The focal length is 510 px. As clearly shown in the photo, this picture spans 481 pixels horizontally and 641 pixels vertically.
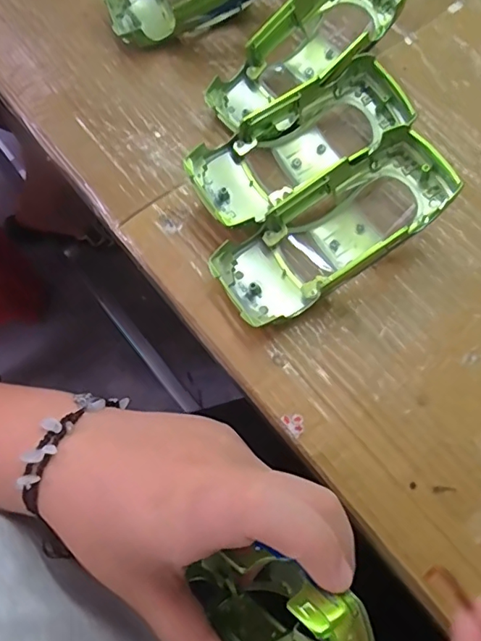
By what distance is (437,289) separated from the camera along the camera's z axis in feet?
0.934

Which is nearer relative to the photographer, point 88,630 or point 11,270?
point 88,630

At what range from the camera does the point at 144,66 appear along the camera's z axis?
13.43 inches

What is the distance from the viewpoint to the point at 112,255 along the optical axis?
1.029m

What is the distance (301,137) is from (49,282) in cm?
82.0

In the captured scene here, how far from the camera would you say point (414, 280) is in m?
0.287

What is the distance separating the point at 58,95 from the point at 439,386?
0.963 ft

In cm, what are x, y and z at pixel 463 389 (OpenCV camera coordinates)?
(11.6, 3.6, 26.3)

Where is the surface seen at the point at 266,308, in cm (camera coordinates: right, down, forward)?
(1.4, -0.6, 27.5)

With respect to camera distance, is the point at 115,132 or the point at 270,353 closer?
the point at 270,353

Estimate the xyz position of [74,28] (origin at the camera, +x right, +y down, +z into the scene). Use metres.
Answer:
(-0.114, -0.201, 0.350)

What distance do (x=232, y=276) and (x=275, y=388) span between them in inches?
2.55

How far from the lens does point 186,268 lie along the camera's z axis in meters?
0.284

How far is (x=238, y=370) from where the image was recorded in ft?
0.876

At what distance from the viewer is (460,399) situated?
26.1 centimetres

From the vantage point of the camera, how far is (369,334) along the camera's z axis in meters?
0.273

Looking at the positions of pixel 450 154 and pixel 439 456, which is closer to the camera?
pixel 439 456

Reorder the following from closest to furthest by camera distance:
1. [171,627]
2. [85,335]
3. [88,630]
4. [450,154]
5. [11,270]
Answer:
[171,627] < [88,630] < [450,154] < [11,270] < [85,335]

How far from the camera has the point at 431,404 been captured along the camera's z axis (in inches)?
10.17

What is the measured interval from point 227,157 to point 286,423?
155 millimetres

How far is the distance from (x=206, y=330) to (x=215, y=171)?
0.093 m

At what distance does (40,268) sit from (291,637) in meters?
0.914

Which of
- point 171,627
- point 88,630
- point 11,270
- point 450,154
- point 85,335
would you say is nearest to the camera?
point 171,627
